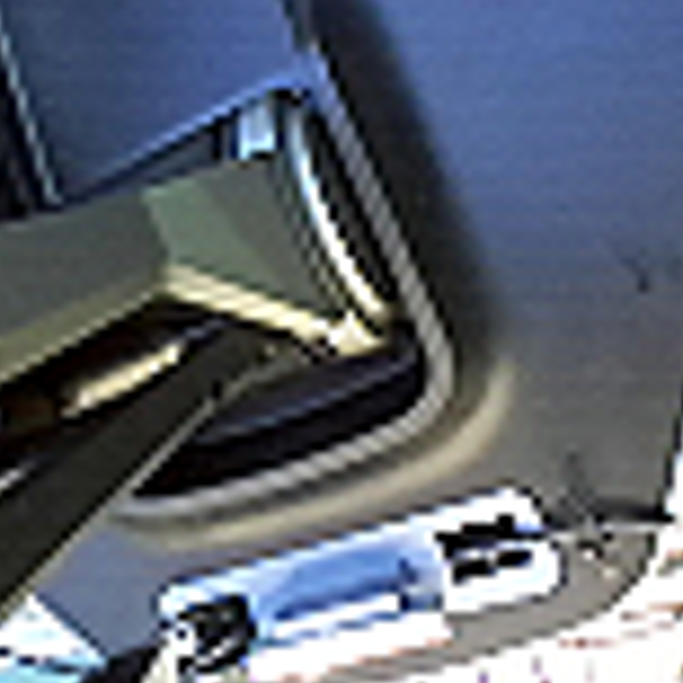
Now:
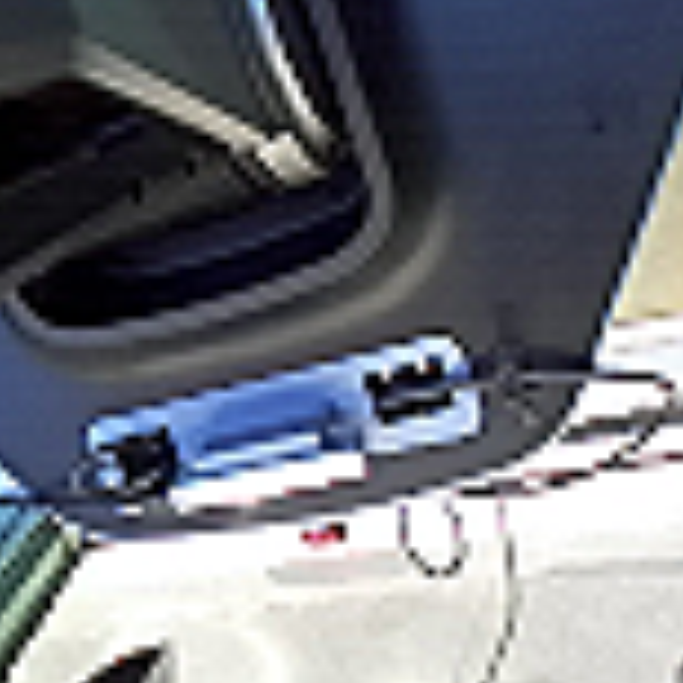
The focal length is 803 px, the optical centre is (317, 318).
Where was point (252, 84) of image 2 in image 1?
[314, 273]
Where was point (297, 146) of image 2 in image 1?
[358, 324]
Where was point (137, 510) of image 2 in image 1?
[216, 679]
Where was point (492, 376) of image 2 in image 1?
[564, 529]
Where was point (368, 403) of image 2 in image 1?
[440, 561]
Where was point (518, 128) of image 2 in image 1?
[567, 290]
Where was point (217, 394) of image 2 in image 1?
[289, 558]
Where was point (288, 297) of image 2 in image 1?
[356, 460]
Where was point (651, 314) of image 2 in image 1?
out of view
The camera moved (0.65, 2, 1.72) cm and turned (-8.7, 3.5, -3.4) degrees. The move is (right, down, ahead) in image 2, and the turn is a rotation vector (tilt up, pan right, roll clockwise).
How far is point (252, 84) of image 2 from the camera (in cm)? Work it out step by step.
In image 1: (314, 273)
Lens distortion: small
Without the rotation = (314, 273) rotated by (8.7, -3.5, 3.4) degrees = (271, 147)
Disparity in y = 147 - 84 = 63 px
Pixels from centre = 147 - 318 = -171 px
Depth = (focal length * move down - pixels from centre * move ahead) / disparity = (803 * 2 - (-171) * 1.72) / 63 = (1606 - (-294.12)) / 63 = 1900.12 / 63 = 30.2 cm
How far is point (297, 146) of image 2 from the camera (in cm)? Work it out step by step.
In image 1: (358, 324)
Lens distortion: small
Without the rotation = (358, 324) rotated by (8.7, -3.5, 3.4) degrees = (312, 202)
Disparity in y = 202 - 146 = 56 px
Pixels from centre = 202 - 318 = -116 px
Depth = (focal length * move down - pixels from centre * move ahead) / disparity = (803 * 2 - (-116) * 1.72) / 56 = (1606 - (-199.52)) / 56 = 1805.52 / 56 = 32.2 cm
